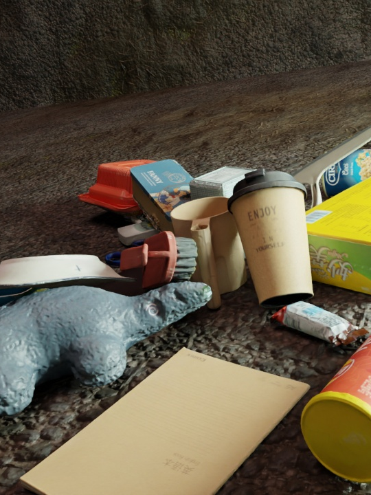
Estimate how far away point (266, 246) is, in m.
0.665
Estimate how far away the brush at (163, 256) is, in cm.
72.9
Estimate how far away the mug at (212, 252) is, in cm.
77.6
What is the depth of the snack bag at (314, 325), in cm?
64.8
